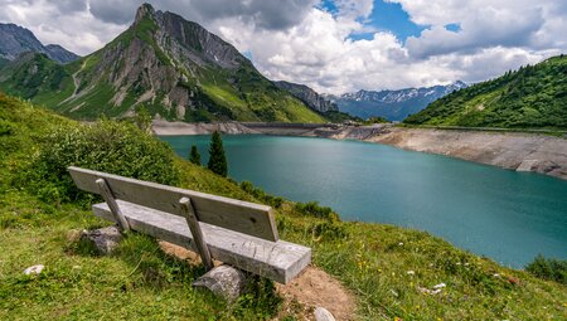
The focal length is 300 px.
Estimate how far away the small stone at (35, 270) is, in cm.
458.4
